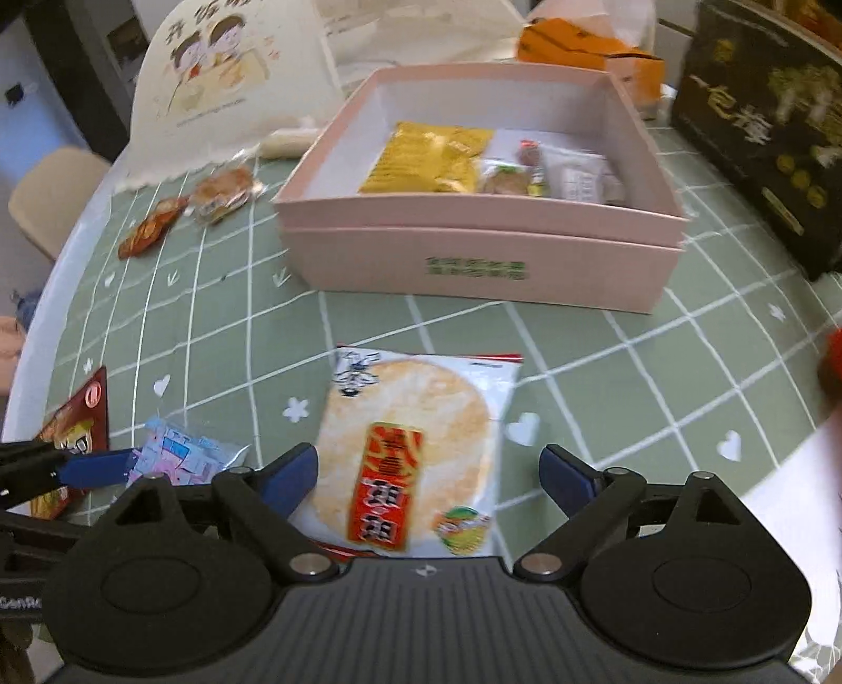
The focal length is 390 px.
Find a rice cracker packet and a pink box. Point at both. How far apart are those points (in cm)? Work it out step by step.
Rice cracker packet: pixel (408, 445), depth ≈ 14.8 cm
Pink box: pixel (553, 250), depth ≈ 16.7 cm
Gap in the image plane ≈ 10.5 cm
Depth gap = 16.7 − 14.8 = 1.9 cm
Straight-line distance = √(gap in the image plane² + depth gap²) = √(10.5² + 1.9²) = 10.7 cm
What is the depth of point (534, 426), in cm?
16.8
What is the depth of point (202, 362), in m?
0.215
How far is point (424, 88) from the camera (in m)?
0.272
